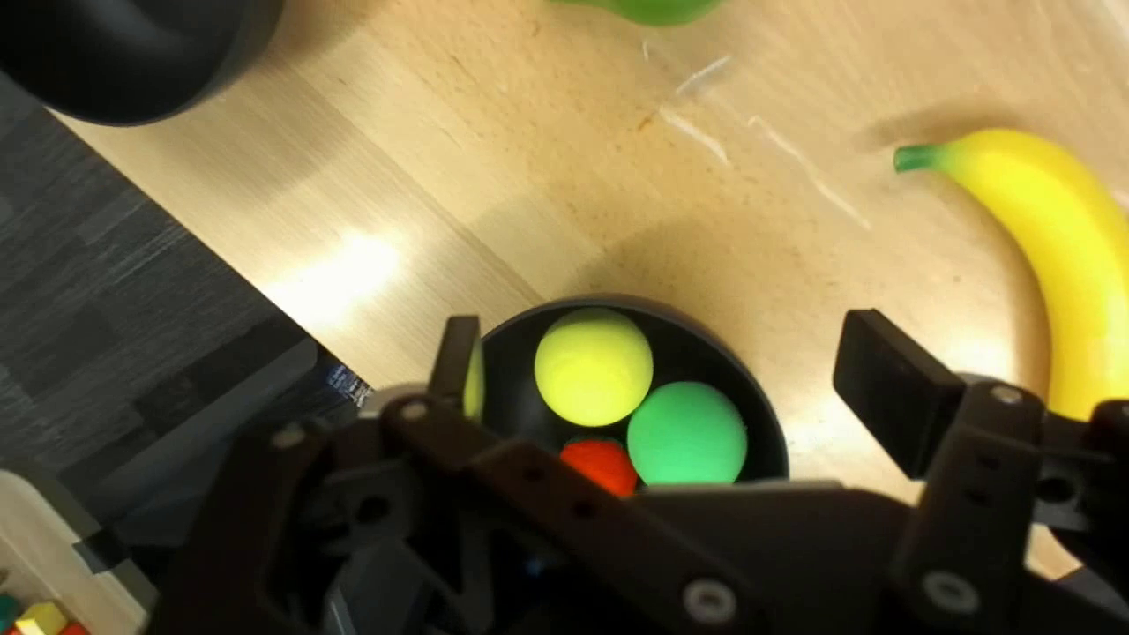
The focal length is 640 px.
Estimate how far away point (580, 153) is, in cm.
32.4
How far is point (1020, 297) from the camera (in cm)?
30.5
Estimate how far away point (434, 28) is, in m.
0.318
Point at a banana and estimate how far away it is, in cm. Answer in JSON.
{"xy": [1058, 256], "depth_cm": 26.6}
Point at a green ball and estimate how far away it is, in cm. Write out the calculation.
Pixel: (689, 434)
Edge pixels: (627, 434), (746, 431)
Size in the image = √((746 - 627)² + (434 - 431)²) = 119 px
True size ≈ 5.8 cm
Depth = focal length × true size / size in the image = 640 × 5.8 / 119 = 31.2 cm
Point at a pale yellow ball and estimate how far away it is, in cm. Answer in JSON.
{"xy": [594, 368], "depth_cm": 30.0}
